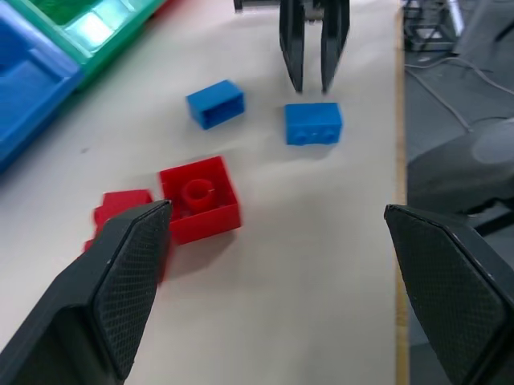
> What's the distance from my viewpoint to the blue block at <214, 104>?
20.0 cm or so.
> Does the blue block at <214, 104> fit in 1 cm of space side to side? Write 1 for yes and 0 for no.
0
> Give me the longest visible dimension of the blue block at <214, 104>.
I make the blue block at <214, 104> about 3.7 cm.
